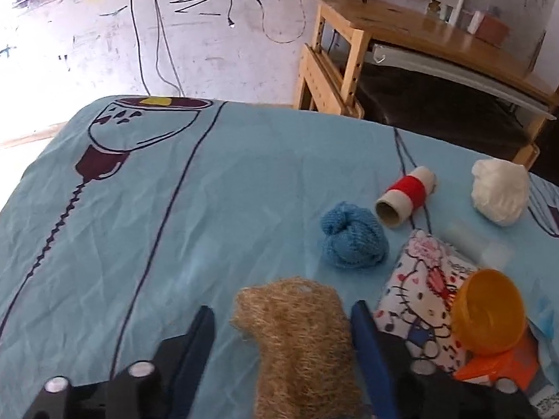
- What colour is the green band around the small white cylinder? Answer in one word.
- Red
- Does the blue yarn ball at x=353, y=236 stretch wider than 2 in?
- no
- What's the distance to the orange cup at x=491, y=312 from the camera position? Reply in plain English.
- In camera coordinates, the orange cup at x=491, y=312 has a depth of 4.6 in.
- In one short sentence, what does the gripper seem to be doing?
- It seems to be picking up or placing a rough brown object on a cloth-covered surface with other small items.
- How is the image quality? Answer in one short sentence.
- The image is a bit soft and grainy, with a bright area at the left edge.
